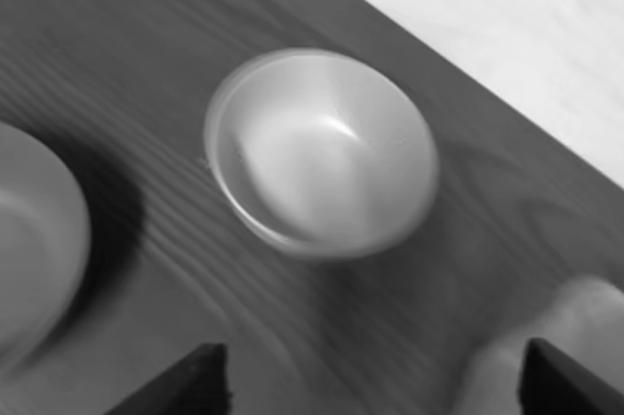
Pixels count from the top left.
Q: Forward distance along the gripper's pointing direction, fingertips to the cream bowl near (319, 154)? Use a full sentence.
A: The along-axis distance from the fingertips to the cream bowl near (319, 154) works out to 32.0 cm.
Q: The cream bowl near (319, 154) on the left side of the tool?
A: Yep.
